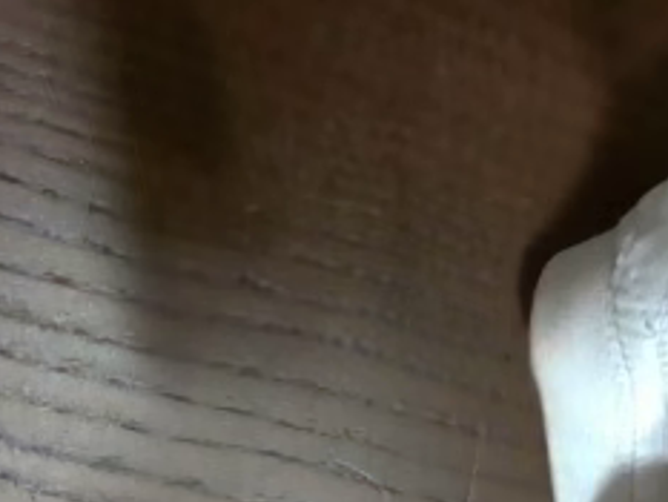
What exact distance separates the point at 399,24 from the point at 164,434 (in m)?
0.07

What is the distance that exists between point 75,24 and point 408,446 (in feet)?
0.26

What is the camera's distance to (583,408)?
0.462 feet

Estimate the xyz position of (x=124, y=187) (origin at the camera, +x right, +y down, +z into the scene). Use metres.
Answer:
(-0.028, -0.008, 0.140)

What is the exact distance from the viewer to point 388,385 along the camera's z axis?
0.495 feet

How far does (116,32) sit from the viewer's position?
13.5 centimetres

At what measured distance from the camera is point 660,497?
0.14m

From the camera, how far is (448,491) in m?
0.16

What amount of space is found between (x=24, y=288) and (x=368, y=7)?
0.06 metres

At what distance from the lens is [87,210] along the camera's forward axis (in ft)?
0.46

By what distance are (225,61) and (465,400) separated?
0.06 m

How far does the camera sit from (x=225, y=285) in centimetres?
14.5

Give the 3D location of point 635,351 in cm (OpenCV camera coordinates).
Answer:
(4.5, 1.5, 13.5)

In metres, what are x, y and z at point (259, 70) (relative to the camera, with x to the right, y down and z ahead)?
(-0.010, -0.025, 0.137)

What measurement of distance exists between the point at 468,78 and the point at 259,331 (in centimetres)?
4.9

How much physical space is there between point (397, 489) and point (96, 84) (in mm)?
77

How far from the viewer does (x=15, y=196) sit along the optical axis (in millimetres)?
139

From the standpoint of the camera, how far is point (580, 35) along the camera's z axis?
0.457 ft
